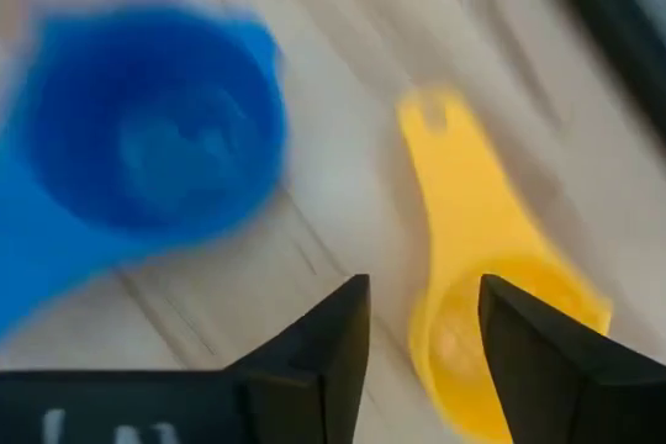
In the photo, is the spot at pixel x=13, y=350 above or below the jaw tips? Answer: In the photo, the spot at pixel x=13, y=350 is below the jaw tips.
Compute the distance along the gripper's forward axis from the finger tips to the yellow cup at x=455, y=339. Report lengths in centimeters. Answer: 4.1 centimeters or so.
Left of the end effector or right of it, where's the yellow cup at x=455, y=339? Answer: That's right.
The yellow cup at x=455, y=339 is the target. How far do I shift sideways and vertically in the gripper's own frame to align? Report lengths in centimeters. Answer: Move the gripper 1.8 centimeters to the right and 4.6 centimeters down.
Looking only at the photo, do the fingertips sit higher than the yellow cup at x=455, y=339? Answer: Yes.
